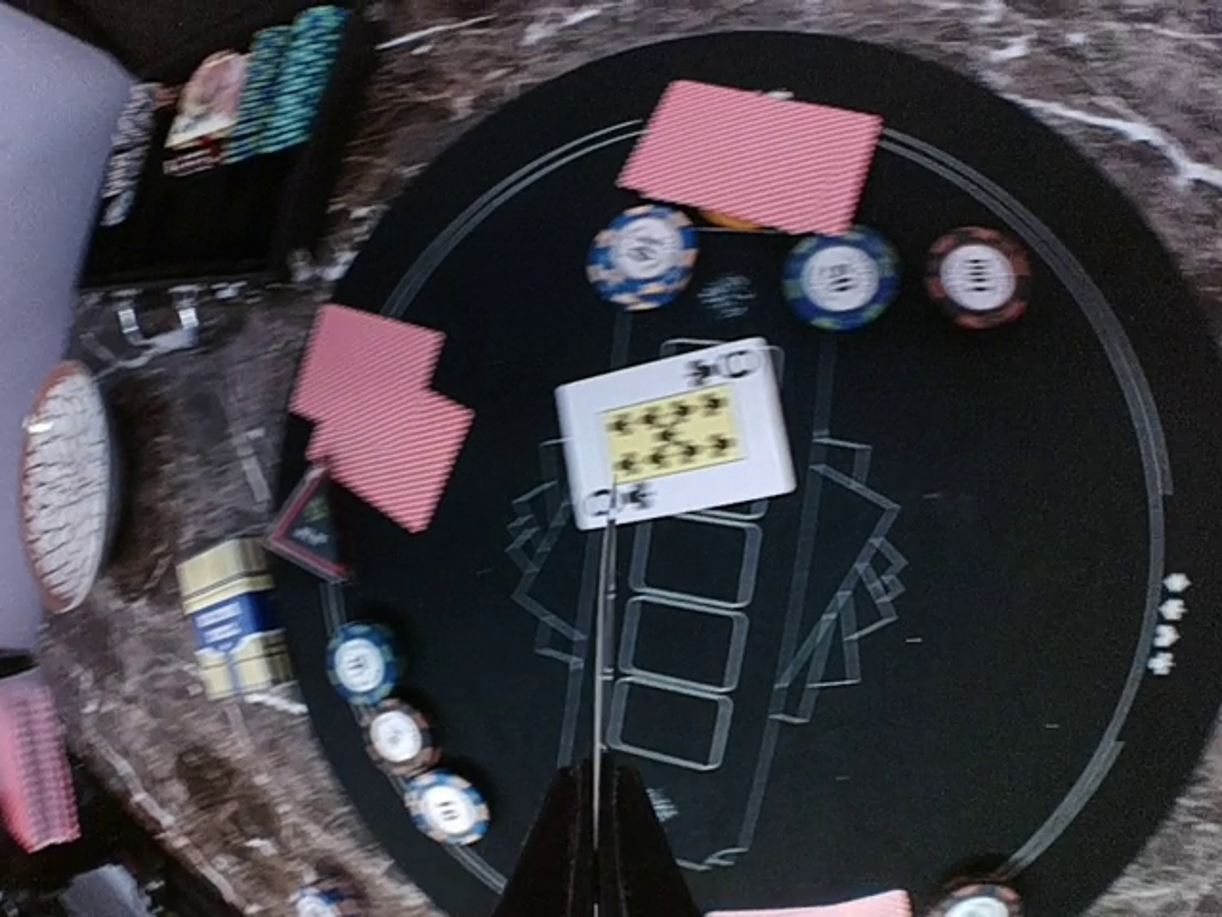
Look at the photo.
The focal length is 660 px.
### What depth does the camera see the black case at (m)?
Depth: 0.367 m.

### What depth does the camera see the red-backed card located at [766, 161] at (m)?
Depth: 0.248 m.

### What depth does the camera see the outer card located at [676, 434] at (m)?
Depth: 0.263 m.

